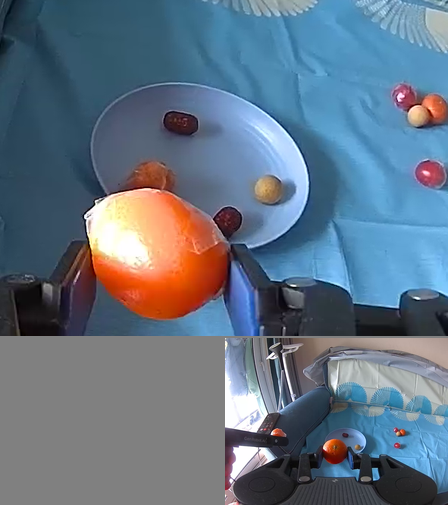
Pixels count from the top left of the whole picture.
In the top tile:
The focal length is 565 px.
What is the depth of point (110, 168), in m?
0.481
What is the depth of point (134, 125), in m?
0.533
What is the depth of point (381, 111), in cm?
64.7
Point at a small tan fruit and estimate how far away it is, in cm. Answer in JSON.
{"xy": [268, 190], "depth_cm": 49.6}
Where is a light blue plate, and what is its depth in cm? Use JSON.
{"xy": [239, 145], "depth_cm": 55.3}
